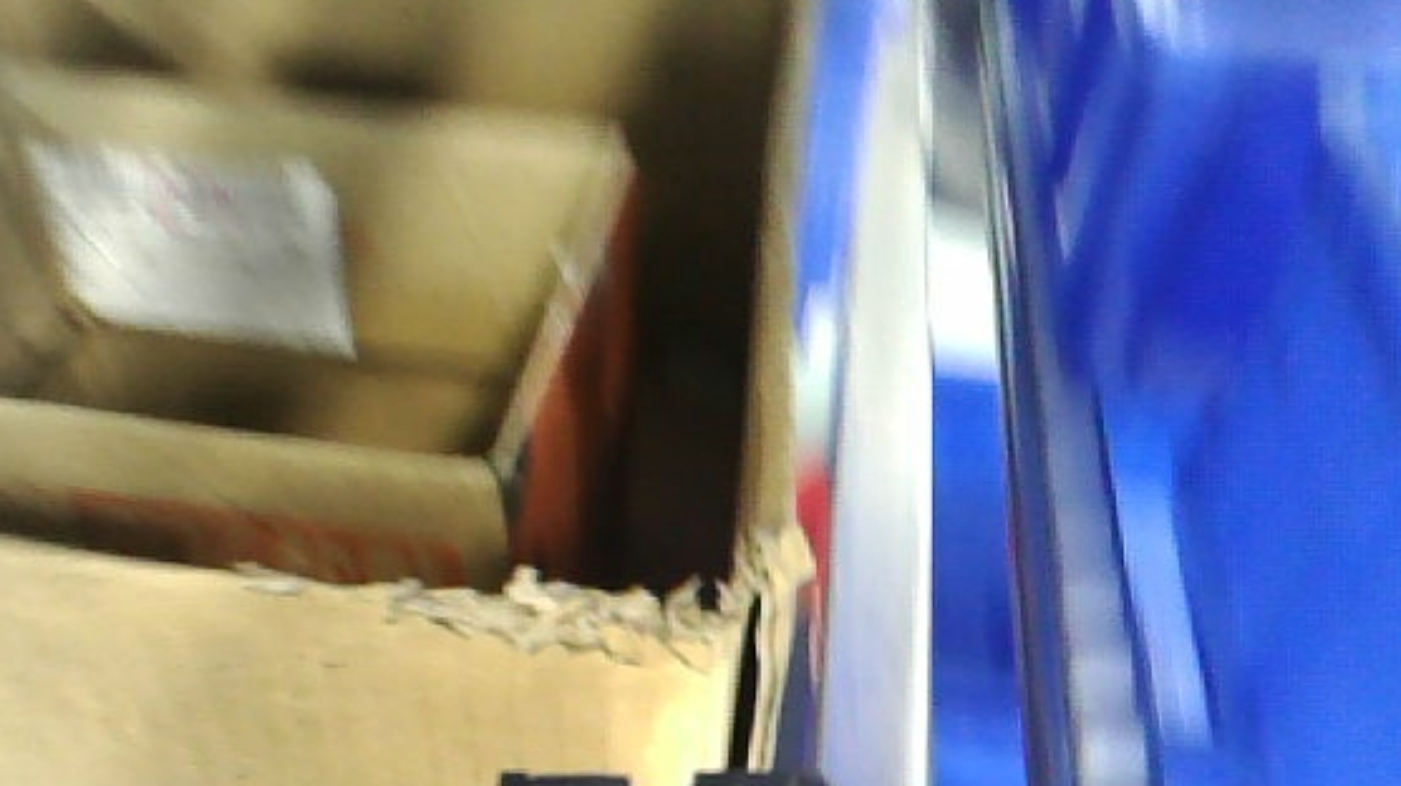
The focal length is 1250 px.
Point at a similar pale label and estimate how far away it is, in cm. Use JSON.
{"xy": [197, 245], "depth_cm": 43.8}
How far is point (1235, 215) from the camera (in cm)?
48.5
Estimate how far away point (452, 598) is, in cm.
19.0
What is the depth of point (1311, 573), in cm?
38.3
